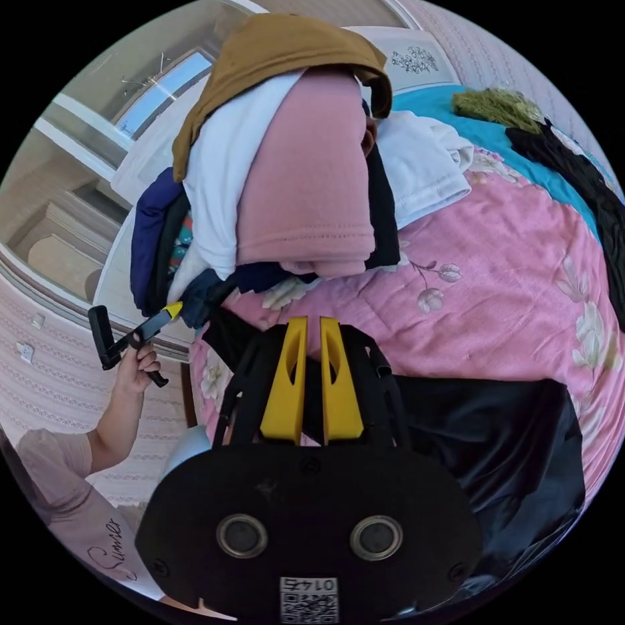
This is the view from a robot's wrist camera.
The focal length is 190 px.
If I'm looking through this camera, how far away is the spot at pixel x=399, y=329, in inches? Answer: 11.0 inches
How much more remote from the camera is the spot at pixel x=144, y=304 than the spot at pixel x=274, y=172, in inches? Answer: 11.4 inches
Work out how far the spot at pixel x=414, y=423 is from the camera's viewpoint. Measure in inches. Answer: 8.0 inches
